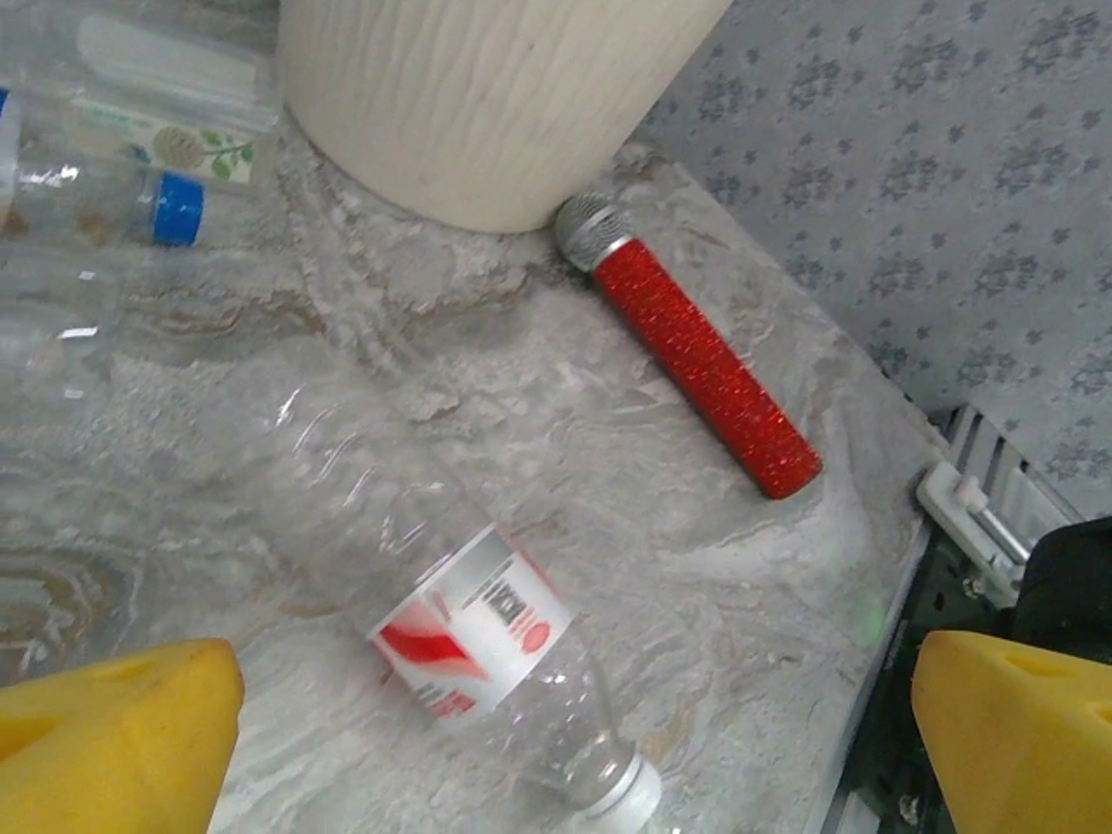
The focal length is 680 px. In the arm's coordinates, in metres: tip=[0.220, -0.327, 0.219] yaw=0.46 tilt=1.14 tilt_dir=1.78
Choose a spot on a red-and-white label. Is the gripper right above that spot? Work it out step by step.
Red-and-white label: at (483, 617)
Where the gripper would land: (307, 819)
Offset right in the picture ≈ 0.037 m
Offset up in the picture ≈ 0.059 m
Picture right, in the arm's axes = (cos(yaw), sin(yaw)) = (cos(0.46), sin(0.46)) = (0.896, 0.444)
Picture up, in the arm's axes = (-sin(yaw), cos(yaw)) = (-0.444, 0.896)
Move = offset right × picture right + offset up × picture up = 0.037 × (0.896, 0.444) + 0.059 × (-0.444, 0.896) = (0.007, 0.069) m
Goal = tip + move = (0.220, -0.327) + (0.007, 0.069) = (0.227, -0.258) m
Distance to move = √(0.007² + 0.069²) = 0.069 m
Lined up (within 0.02 m)? 0.069 ≥ 0.02, so no
